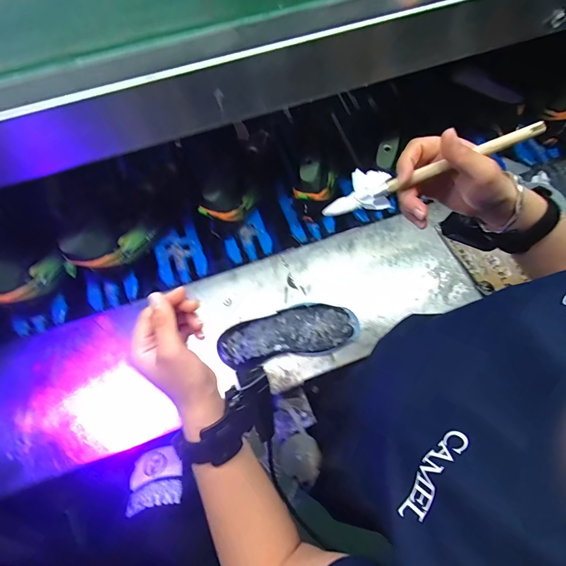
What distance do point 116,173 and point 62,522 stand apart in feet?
2.595

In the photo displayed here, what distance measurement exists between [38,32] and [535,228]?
1.748 feet

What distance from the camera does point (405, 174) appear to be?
1.046ft

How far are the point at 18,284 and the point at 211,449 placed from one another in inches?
20.30

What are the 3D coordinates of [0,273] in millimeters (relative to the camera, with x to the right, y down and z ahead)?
(-465, -16, 579)

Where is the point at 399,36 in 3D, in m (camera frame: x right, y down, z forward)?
(0.162, -0.345, 0.492)

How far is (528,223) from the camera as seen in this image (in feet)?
1.139

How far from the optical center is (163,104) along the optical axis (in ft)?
1.159

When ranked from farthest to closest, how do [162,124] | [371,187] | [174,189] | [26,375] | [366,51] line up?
[174,189] > [26,375] > [366,51] > [162,124] > [371,187]

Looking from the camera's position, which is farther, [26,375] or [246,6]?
[246,6]

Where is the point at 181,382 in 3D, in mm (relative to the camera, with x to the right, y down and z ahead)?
(-83, 81, 287)

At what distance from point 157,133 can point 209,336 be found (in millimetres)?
365

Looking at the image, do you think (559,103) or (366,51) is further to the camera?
(559,103)

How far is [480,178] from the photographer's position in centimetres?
30.1

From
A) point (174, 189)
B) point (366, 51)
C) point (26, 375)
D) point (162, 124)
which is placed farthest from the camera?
point (174, 189)

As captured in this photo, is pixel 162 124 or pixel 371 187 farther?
pixel 162 124

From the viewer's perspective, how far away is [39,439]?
57.0 centimetres

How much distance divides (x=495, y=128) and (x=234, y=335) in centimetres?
75.6

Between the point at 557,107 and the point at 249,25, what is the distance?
83.0 centimetres

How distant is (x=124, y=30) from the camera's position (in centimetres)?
34.9

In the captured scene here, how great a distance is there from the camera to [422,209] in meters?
0.324

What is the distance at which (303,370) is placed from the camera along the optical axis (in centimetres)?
60.7

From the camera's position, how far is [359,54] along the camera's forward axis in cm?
56.2
